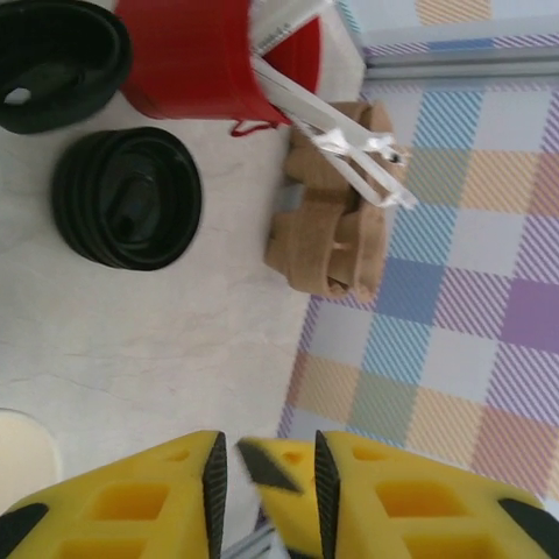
(1) Sweeping the hollow-side lid @ [30, 64] away from the top-side-up lid @ [128, 198] means moving it which way in the image, left or right?
Solution: left
(2) Sweeping your eyes left to right across the picture, which one do you see second, the hollow-side lid @ [30, 64] or the top-side-up lid @ [128, 198]?
Solution: the top-side-up lid
(3) If y counts upward from the bottom of the image, does min(y of the top-side-up lid @ [128, 198], y of the hollow-side lid @ [30, 64]) equal the y of the top-side-up lid @ [128, 198]?
Solution: yes
(4) Taking the top-left corner as the origin, which would have the minimum y pixel coordinate, the hollow-side lid @ [30, 64] or the top-side-up lid @ [128, 198]?
Solution: the hollow-side lid
